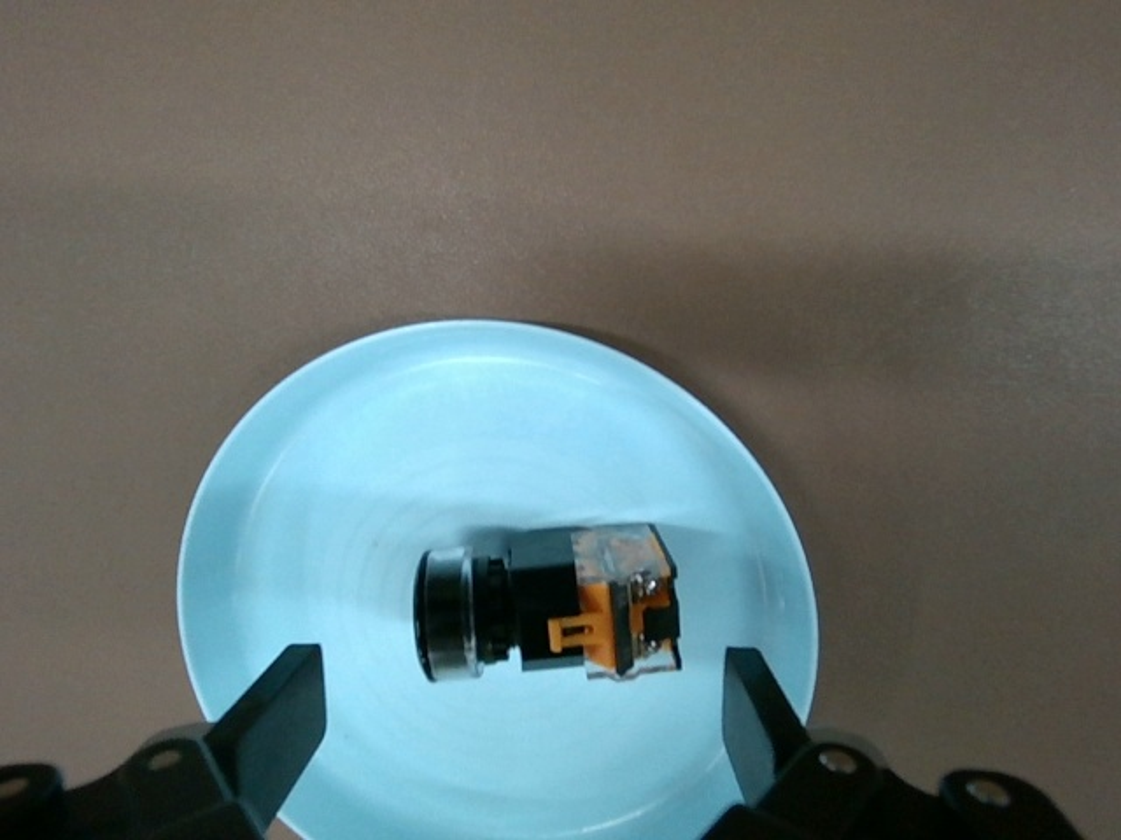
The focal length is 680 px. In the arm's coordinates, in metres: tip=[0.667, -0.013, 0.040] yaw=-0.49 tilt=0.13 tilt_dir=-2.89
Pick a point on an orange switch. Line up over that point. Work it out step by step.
Orange switch: pixel (552, 604)
Going straight down, the gripper lands at: (527, 670)
Offset right in the picture ≈ 0.007 m
Offset up in the picture ≈ 0.017 m
Picture right, in the arm's axes = (cos(yaw), sin(yaw)) = (cos(-0.49), sin(-0.49)) = (0.882, -0.471)
Picture up, in the arm's axes = (-sin(yaw), cos(yaw)) = (0.471, 0.882)
Move = offset right · picture right + offset up · picture up = 0.007 · (0.882, -0.471) + 0.017 · (0.471, 0.882) = (0.014, 0.012) m
New position = tip + move = (0.667, -0.013) + (0.014, 0.012) = (0.681, -0.001) m
Length of the move = √(0.014² + 0.012²) = 0.018 m
Lined up before moving (within 0.02 m)? 0.018 < 0.02, so yes
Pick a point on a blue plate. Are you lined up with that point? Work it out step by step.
Blue plate: pixel (263, 508)
Going straight down, the gripper lands at: (527, 670)
Offset right in the picture ≈ -0.083 m
Offset up in the picture ≈ 0.033 m
Picture right, in the arm's axes = (cos(yaw), sin(yaw)) = (cos(-0.49), sin(-0.49)) = (0.882, -0.471)
Picture up, in the arm's axes = (-sin(yaw), cos(yaw)) = (0.471, 0.882)
Move = offset right · picture right + offset up · picture up = -0.083 · (0.882, -0.471) + 0.033 · (0.471, 0.882) = (-0.058, 0.068) m
New position = tip + move = (0.667, -0.013) + (-0.058, 0.068) = (0.609, 0.055) m
Length of the move = √((-0.058)² + 0.068²) = 0.089 m
Lined up (within 0.02 m)? 0.089 ≥ 0.02, so no
